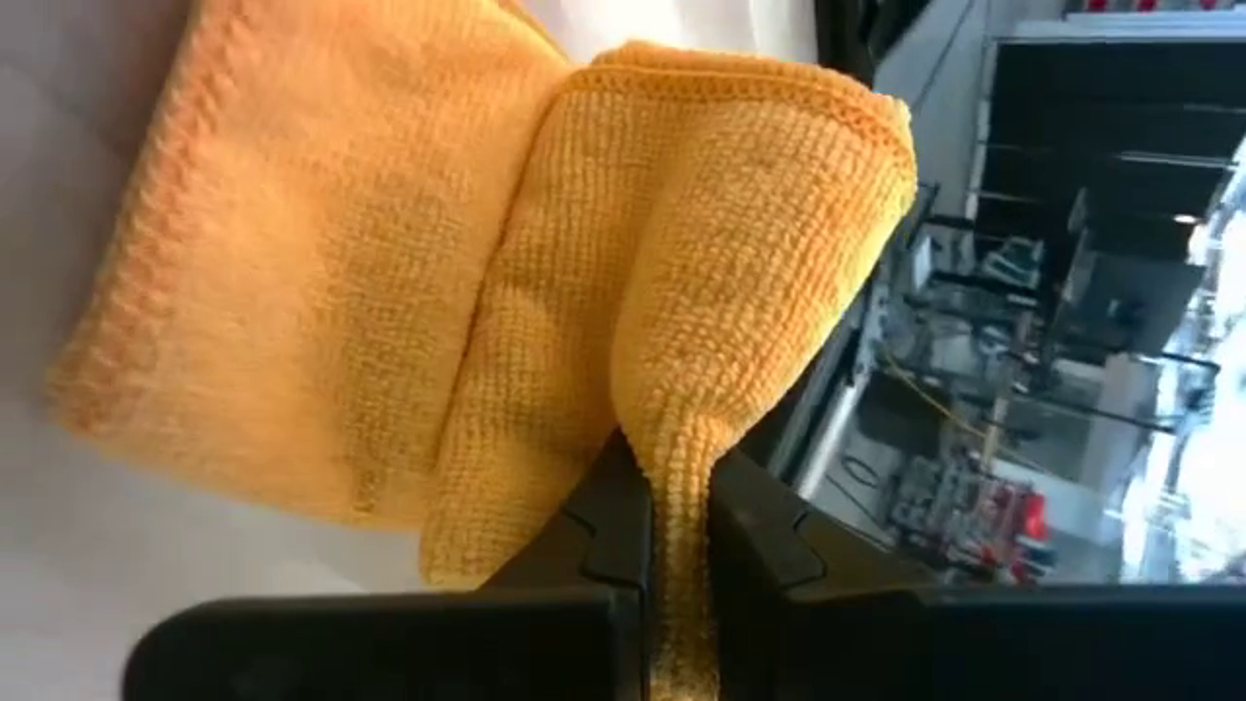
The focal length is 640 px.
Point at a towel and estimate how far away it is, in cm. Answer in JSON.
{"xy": [477, 252], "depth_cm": 11.4}
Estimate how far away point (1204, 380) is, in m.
3.473
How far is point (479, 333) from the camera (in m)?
0.111
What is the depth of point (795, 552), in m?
0.065
